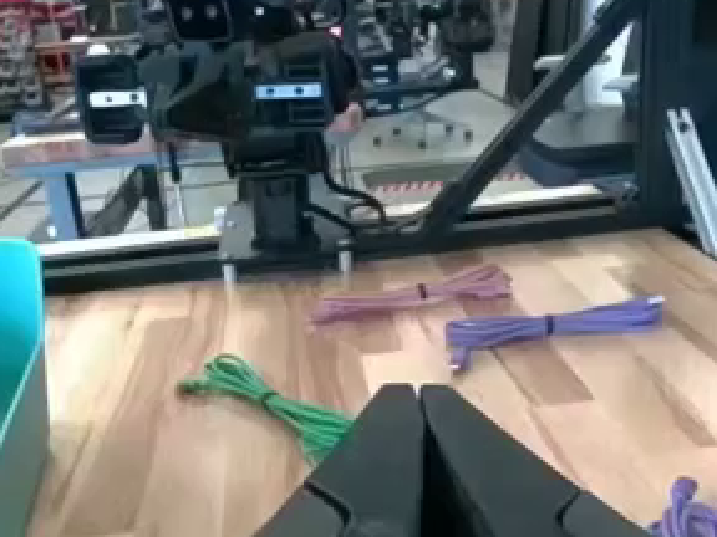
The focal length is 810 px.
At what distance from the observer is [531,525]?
6.7 cm

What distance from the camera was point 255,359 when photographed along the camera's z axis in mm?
586

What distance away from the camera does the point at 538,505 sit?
0.07 m

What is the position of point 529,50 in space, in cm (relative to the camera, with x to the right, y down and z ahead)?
(57.7, -73.7, 276.6)

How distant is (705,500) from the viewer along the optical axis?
0.39 m

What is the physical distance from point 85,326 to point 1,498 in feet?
1.12

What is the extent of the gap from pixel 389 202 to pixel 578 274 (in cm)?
25.0

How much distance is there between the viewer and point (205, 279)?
2.523ft

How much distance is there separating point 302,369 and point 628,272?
303 mm

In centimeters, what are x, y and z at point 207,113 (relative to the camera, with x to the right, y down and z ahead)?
(-10.2, -10.5, 54.8)

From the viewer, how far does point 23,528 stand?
0.40m

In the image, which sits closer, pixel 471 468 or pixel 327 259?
pixel 471 468

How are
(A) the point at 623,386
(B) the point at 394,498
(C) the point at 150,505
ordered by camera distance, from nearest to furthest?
(B) the point at 394,498 < (C) the point at 150,505 < (A) the point at 623,386

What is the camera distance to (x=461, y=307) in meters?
0.65

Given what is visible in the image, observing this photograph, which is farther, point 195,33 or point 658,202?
point 658,202

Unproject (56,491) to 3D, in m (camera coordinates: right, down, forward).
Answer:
(-0.168, 0.124, 0.440)

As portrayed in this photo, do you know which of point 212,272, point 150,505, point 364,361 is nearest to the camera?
point 150,505

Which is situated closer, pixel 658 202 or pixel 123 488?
pixel 123 488

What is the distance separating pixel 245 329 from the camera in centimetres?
64.5

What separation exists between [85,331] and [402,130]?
11.503ft

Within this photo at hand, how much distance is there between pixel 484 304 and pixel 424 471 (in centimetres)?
57.4

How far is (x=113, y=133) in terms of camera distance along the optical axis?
615 mm

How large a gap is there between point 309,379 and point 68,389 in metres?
0.17
